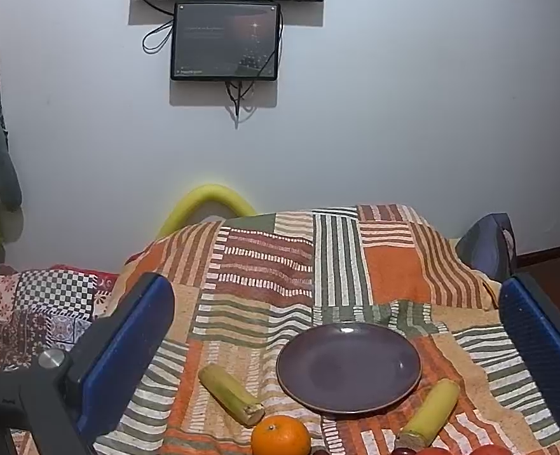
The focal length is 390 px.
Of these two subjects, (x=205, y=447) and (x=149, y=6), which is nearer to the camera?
(x=205, y=447)

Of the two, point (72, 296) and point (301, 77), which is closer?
point (72, 296)

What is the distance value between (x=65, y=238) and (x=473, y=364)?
1.58 meters

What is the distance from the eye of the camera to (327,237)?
842mm

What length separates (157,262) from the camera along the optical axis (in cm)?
71.6

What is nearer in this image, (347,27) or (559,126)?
(347,27)

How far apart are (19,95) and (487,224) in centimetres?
209.8

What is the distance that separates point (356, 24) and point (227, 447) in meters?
1.49

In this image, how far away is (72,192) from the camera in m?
1.46

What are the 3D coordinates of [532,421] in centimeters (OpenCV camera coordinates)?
(27.6, 24.1, 34.5)

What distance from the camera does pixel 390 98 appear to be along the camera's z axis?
59.06 inches

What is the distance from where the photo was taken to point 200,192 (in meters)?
1.50

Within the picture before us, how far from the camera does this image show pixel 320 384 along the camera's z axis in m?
0.49

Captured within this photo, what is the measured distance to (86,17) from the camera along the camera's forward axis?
1.23m

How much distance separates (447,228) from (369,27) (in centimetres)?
100.0

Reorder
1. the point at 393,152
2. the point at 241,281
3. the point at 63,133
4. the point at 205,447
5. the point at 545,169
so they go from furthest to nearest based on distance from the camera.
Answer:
the point at 545,169
the point at 393,152
the point at 63,133
the point at 241,281
the point at 205,447

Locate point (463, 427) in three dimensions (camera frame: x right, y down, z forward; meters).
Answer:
(0.199, 0.243, 0.378)

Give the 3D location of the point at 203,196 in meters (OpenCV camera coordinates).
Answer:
(-0.299, -0.114, 1.508)

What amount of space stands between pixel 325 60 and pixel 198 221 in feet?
2.66

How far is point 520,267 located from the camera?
193.1cm

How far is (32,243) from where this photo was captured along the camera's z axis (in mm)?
1502

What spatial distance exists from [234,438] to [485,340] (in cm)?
39.1

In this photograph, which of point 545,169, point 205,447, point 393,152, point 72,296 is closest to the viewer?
point 205,447
